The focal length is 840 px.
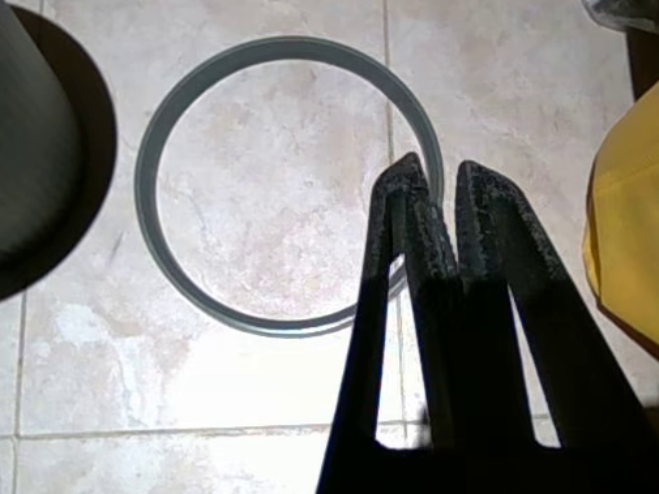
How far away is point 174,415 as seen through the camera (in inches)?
27.81

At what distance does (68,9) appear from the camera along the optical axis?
79.6 centimetres

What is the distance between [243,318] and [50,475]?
0.197 m

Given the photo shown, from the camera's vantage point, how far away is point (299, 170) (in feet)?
2.474

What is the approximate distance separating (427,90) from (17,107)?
377 mm

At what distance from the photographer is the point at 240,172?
2.471 ft

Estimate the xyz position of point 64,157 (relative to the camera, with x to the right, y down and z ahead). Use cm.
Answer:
(-21.7, -7.5, 70.1)

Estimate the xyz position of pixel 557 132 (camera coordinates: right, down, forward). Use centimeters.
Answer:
(21.6, -11.0, 78.0)

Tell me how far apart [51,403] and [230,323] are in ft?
0.519

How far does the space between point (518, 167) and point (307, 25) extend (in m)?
0.241

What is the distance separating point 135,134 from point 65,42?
116 mm

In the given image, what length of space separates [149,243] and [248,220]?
0.285 ft

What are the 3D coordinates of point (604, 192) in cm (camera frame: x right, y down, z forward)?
(23.2, -4.7, 69.4)

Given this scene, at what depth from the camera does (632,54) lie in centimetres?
80.3

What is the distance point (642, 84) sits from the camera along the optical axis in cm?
79.8

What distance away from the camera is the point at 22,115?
569 mm

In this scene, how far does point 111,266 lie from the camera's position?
2.414 feet

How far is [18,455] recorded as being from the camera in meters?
0.703
